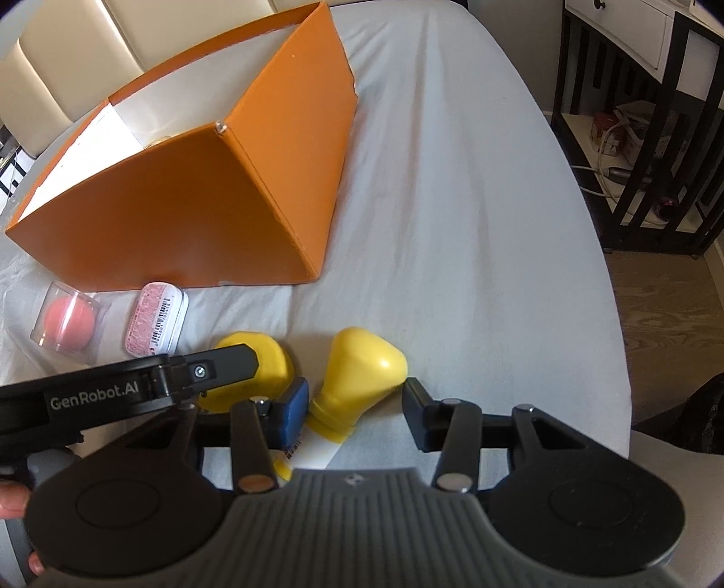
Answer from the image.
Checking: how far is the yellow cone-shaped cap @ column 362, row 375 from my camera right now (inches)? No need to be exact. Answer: Approx. 5 inches
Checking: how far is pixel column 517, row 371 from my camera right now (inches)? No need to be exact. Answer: Approx. 6 inches
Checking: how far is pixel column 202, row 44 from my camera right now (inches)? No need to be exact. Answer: Approx. 9 inches
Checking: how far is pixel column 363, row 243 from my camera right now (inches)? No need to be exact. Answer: Approx. 8 inches
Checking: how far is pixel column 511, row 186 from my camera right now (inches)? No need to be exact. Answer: Approx. 8 inches
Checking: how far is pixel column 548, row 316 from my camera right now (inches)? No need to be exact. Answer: Approx. 7 inches
